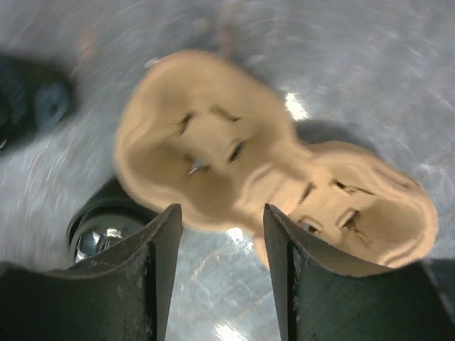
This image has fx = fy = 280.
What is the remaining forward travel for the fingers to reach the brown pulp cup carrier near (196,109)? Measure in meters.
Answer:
About 0.084 meters
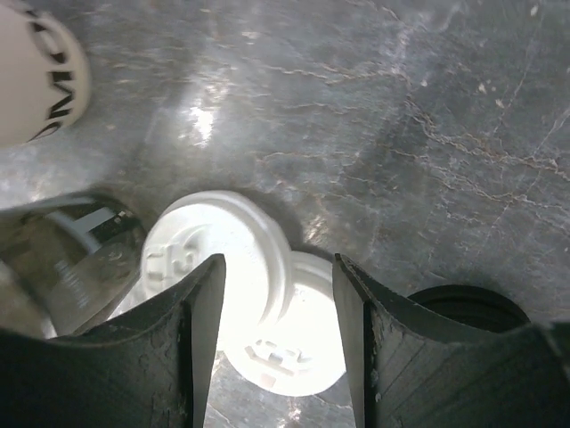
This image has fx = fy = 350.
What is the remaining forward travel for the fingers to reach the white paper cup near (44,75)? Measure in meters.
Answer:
About 0.068 meters
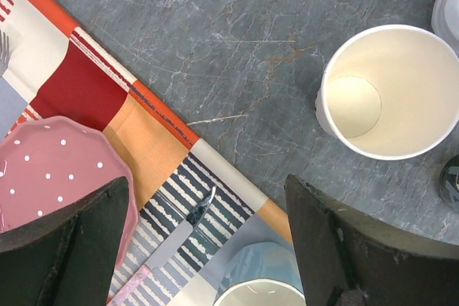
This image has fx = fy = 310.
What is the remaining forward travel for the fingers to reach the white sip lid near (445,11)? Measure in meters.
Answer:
About 0.186 meters
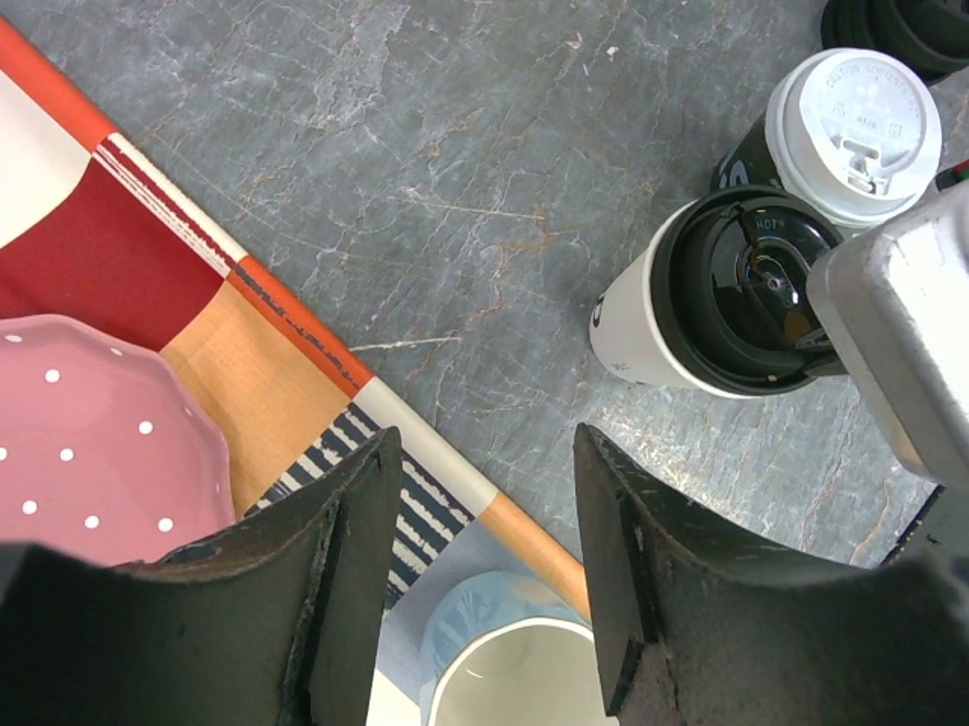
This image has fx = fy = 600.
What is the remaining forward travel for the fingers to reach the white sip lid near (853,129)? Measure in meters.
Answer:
About 0.186 meters
